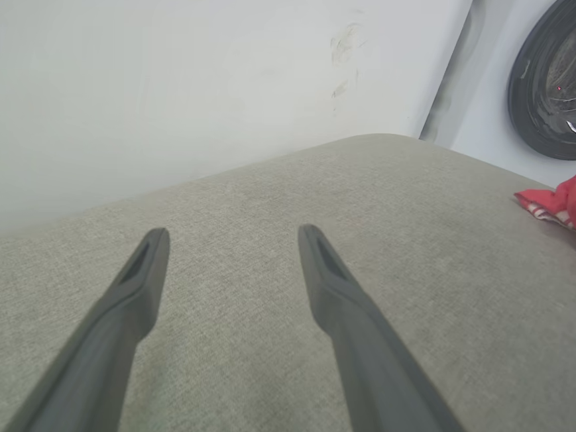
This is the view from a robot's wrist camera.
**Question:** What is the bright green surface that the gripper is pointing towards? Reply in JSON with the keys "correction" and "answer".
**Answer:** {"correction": "The surface is not bright green; it is a dull grey.", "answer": "a plain, speckled floor-like surface"}

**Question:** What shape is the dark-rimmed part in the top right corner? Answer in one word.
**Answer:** Round

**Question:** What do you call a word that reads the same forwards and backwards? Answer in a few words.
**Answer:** A palindrome

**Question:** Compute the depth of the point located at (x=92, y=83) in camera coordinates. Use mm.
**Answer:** 351 mm.

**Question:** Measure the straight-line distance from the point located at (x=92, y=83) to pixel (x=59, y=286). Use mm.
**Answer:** 277 mm.

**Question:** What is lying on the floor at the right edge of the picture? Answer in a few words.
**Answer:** A piece of patterned fabric

